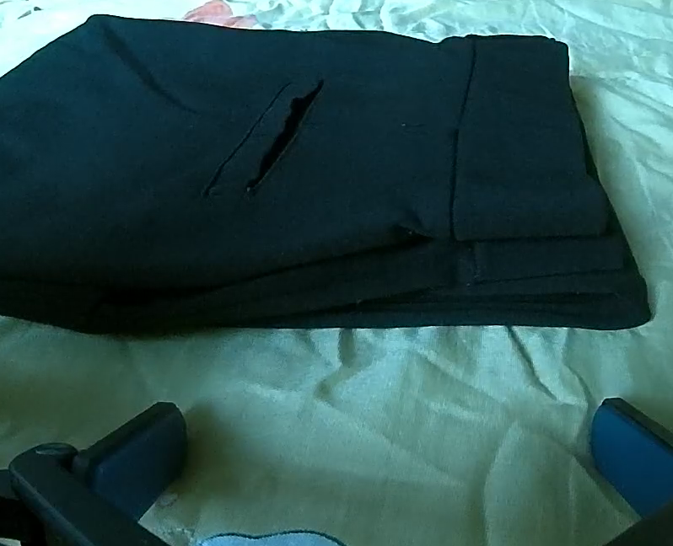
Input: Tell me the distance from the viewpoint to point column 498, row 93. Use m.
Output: Approximately 0.223 m.
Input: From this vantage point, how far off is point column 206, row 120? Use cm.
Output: Approximately 23.4 cm.
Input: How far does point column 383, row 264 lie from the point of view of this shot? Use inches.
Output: Approximately 6.4 in.
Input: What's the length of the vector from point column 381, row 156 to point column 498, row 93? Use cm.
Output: Approximately 6.2 cm.
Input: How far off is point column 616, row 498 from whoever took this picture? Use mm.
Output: Approximately 125 mm.
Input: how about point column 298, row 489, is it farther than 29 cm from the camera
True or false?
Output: False.
